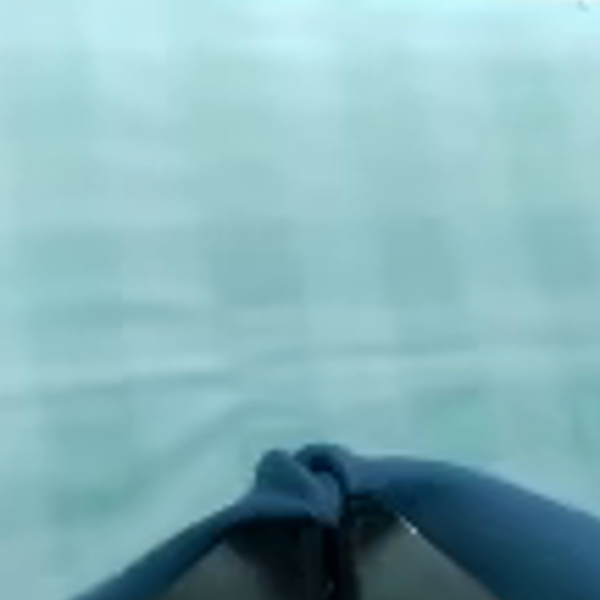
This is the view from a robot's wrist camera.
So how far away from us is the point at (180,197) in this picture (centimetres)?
56.2 cm
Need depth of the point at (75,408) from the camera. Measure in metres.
0.512 m
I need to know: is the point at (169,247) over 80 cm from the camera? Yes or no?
no
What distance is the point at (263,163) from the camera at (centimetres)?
58.2 cm
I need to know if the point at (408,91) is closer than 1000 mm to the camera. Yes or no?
yes
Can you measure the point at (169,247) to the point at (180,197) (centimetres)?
2.4 cm
